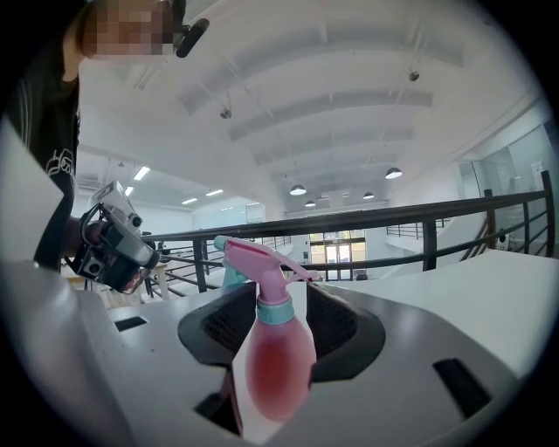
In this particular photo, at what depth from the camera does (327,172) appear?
6467mm

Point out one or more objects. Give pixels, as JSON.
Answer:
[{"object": "pink spray bottle", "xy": [280, 357]}]

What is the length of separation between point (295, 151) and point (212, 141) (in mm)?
3225

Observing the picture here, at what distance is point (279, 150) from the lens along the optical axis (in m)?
5.041

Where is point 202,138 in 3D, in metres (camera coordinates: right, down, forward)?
(-2.320, -2.490, 3.226)

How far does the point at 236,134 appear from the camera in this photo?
151.09 inches

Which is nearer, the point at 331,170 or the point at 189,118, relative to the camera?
the point at 189,118

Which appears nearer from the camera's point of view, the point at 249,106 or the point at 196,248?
the point at 196,248

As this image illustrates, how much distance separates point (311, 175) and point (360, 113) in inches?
157.08

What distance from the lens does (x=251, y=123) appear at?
350.0 cm

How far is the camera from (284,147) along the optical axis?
15.948 feet

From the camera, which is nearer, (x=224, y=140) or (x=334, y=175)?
(x=224, y=140)

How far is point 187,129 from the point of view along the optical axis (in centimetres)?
271.7

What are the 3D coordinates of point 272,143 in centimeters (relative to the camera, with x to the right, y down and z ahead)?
(-29.9, -299.1, 462.3)

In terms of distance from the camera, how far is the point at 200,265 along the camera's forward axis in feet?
3.467

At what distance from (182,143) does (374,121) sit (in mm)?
5928

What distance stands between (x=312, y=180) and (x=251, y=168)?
355.7 centimetres

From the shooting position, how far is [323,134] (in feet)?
13.464
